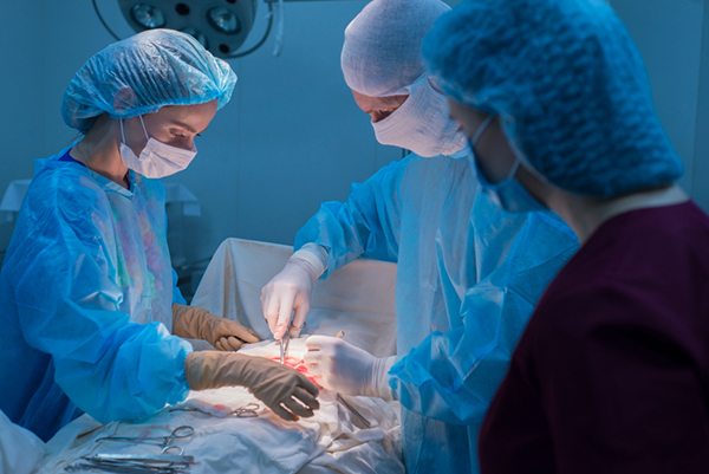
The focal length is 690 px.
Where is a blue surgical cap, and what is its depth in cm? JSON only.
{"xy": [145, 78], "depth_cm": 117.1}
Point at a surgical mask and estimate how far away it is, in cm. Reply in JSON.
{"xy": [507, 186], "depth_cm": 76.0}
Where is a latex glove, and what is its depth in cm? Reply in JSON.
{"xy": [254, 380], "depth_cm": 109.5}
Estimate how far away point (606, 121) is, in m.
0.689
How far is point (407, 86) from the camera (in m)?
1.096
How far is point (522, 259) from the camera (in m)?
0.938
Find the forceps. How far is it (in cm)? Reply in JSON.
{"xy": [157, 439], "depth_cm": 101.0}
